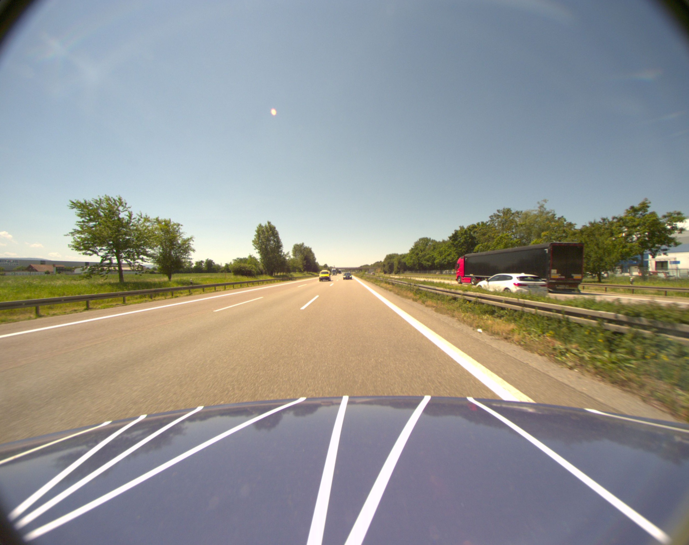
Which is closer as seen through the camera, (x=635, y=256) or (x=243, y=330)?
(x=243, y=330)

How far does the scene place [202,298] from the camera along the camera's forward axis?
1804 cm

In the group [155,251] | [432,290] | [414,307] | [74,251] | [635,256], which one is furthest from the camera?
[635,256]

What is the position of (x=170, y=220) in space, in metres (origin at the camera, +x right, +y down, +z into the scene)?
(-19.66, -6.14, 27.11)

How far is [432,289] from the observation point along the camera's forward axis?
12389 millimetres

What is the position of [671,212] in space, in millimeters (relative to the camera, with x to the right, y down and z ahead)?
(41260, -7923, 30643)

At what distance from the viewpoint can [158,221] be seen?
1018 inches

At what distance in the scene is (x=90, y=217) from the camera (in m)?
19.5

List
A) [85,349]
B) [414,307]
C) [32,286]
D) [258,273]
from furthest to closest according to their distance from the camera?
1. [258,273]
2. [32,286]
3. [414,307]
4. [85,349]

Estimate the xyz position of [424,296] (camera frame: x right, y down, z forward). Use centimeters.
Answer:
(395, 107, 1213)

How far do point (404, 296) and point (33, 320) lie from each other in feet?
56.8

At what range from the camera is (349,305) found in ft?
39.3

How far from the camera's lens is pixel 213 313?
1077cm

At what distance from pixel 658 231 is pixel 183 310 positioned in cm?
5062

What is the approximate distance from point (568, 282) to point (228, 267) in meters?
45.5

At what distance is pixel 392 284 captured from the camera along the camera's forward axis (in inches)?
949

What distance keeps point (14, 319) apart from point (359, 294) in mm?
16557

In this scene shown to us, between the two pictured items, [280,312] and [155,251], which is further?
[155,251]

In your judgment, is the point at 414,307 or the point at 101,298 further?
the point at 101,298

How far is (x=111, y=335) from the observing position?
716 centimetres

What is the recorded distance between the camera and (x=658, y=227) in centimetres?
2943

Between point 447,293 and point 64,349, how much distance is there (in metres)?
12.1

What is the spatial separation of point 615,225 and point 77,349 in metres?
51.7
